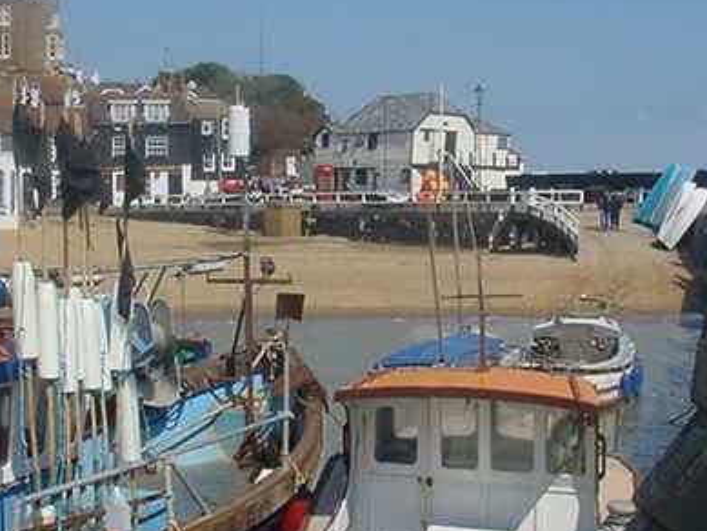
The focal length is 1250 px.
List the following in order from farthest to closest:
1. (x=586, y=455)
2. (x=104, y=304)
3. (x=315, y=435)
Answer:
(x=315, y=435)
(x=104, y=304)
(x=586, y=455)

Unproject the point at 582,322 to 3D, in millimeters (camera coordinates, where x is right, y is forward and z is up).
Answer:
(4928, 26980, -1234)

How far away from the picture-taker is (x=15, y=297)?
10.4m

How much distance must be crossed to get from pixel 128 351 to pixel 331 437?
1111 cm

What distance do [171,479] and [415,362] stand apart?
3.51 m

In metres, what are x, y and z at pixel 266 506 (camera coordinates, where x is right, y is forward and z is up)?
(-0.93, 13.26, -2.56)

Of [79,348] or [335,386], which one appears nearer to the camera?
[79,348]

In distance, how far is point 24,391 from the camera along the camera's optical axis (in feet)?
36.3

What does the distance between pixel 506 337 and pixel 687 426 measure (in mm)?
31624

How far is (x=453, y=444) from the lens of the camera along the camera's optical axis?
10530 mm

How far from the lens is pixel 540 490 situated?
33.7ft

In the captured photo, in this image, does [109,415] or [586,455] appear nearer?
[586,455]

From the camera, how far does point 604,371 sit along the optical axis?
24.0 metres

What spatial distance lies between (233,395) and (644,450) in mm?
9721

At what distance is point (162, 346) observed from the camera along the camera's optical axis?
13.3m

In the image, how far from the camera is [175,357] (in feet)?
45.0

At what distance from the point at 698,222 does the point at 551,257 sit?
6.22 metres

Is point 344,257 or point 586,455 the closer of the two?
point 586,455

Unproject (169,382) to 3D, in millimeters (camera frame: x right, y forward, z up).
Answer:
(-1993, 13525, -1273)

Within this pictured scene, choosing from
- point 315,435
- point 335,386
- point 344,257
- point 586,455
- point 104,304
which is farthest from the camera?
point 344,257

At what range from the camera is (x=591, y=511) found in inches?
403

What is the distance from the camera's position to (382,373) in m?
11.3

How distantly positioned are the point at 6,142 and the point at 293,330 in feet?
153
